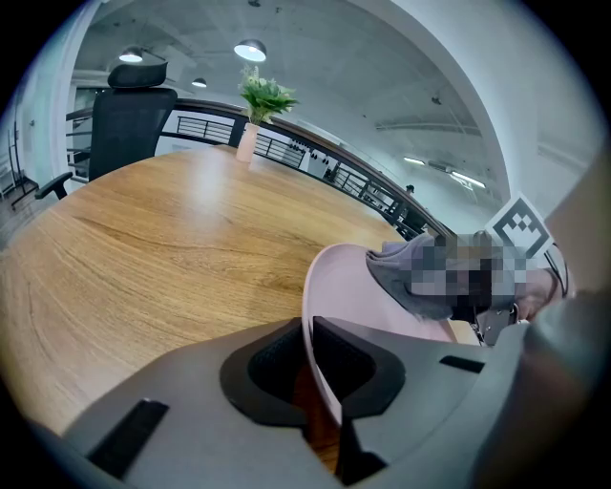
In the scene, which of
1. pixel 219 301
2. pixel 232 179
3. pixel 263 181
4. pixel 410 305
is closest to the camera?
pixel 219 301

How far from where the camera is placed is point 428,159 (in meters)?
3.69

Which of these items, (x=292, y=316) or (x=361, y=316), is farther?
(x=361, y=316)

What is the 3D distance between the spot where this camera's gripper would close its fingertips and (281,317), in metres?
0.03

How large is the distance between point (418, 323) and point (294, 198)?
36.4cm

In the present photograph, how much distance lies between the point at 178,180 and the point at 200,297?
23.9 cm

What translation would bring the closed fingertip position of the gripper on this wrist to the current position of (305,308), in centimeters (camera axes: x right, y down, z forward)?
(-0.8, -0.5, -0.4)

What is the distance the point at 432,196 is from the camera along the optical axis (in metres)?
4.08

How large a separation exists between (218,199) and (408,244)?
11.91 inches

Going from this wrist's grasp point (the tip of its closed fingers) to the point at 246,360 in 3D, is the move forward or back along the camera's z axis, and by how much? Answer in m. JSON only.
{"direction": "back", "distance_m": 0.059}

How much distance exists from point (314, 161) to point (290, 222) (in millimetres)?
6121

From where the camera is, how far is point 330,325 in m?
0.09

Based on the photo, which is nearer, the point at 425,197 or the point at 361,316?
the point at 361,316

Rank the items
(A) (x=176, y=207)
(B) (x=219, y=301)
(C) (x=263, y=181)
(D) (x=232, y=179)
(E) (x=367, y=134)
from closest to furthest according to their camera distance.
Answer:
(B) (x=219, y=301) → (A) (x=176, y=207) → (D) (x=232, y=179) → (C) (x=263, y=181) → (E) (x=367, y=134)

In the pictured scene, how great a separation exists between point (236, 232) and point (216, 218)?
38mm

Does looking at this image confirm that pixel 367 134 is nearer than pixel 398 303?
No

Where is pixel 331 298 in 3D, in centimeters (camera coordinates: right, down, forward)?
(2.9, 5.6, 14.7)

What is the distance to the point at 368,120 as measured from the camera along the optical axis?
3.79 meters

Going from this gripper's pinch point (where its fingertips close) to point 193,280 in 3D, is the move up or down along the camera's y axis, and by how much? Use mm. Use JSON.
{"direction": "up", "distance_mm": 24}

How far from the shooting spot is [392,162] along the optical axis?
468.5 centimetres

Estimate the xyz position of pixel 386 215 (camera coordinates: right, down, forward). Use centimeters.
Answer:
(65.6, -24.7, 105.0)

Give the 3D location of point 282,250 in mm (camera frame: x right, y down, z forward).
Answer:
(-29, 6, 181)

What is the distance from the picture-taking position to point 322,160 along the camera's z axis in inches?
212.20

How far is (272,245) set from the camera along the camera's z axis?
18.0 cm

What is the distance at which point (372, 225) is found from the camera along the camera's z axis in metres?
0.51

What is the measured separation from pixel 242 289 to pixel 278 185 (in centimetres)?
33.3

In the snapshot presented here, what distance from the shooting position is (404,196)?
3.024 feet
